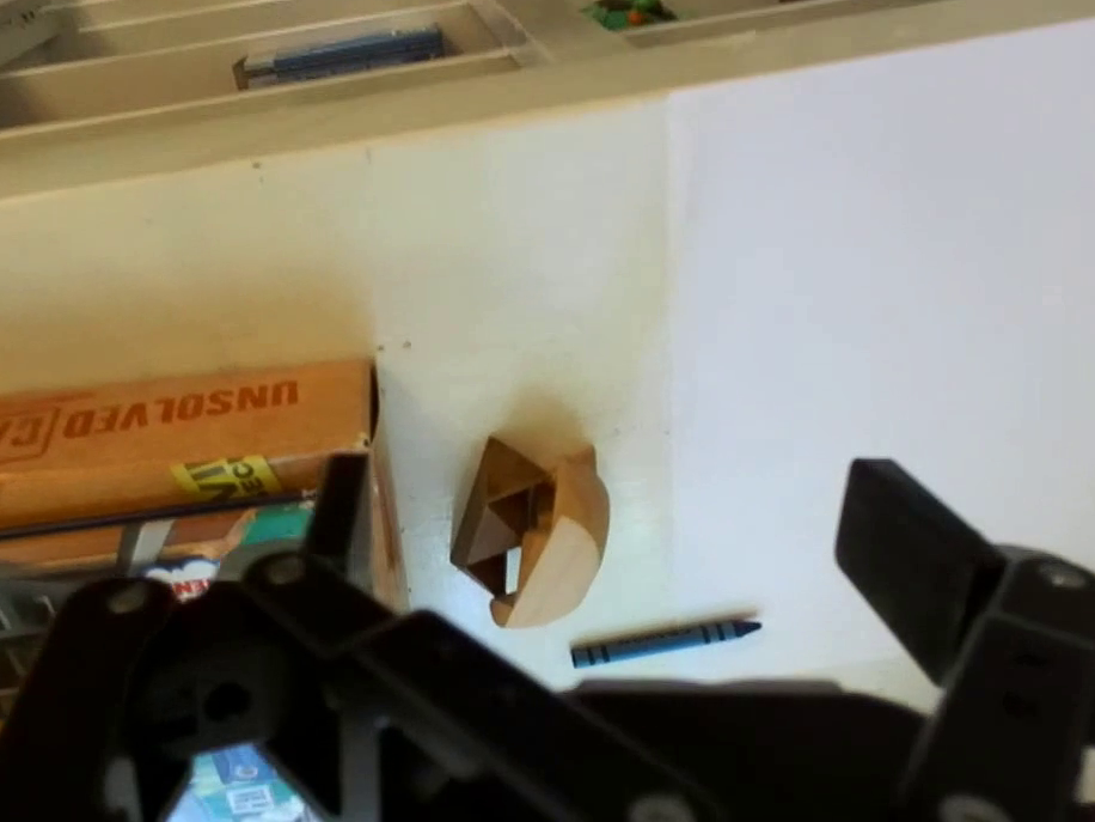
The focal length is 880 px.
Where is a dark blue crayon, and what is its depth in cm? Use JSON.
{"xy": [664, 643], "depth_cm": 39.4}
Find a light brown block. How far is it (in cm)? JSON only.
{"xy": [569, 547], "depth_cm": 30.6}
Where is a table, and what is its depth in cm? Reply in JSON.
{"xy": [502, 276], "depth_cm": 29.8}
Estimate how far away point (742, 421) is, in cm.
33.8
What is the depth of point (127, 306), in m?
0.293
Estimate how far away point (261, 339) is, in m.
0.304
